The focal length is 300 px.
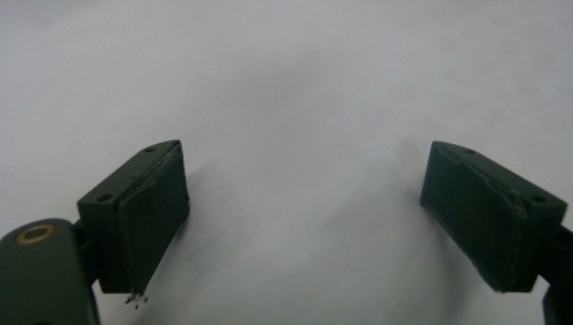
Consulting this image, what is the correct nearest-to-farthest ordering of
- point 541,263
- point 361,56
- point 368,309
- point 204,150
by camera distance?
1. point 541,263
2. point 368,309
3. point 204,150
4. point 361,56

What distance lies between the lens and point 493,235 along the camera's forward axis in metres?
0.07

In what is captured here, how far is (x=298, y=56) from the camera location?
0.13 meters

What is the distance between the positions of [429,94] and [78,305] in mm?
131

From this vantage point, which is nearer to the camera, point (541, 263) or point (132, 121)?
point (541, 263)

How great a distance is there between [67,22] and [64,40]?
0.01 metres

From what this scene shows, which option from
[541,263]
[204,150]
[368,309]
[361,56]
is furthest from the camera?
[361,56]

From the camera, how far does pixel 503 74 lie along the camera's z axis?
0.13 meters

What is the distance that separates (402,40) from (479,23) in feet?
0.13

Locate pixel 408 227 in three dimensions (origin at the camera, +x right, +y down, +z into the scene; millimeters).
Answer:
(41, 22, 100)

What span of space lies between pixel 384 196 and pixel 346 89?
0.05m

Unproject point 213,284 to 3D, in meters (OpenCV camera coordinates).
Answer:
(-0.023, 0.038, 0.092)

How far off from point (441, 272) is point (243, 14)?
13.6 cm

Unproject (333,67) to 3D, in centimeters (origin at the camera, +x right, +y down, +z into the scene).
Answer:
(2.0, -4.1, 12.8)

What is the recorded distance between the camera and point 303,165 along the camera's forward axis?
10.9 cm

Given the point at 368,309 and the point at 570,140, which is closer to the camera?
the point at 368,309

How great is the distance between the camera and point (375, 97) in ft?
0.40

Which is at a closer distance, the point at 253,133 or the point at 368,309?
the point at 368,309

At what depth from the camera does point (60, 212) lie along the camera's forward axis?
0.10 m

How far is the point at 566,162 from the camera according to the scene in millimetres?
111

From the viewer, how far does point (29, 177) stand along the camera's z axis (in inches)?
4.16

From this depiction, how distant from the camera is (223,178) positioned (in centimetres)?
10.6
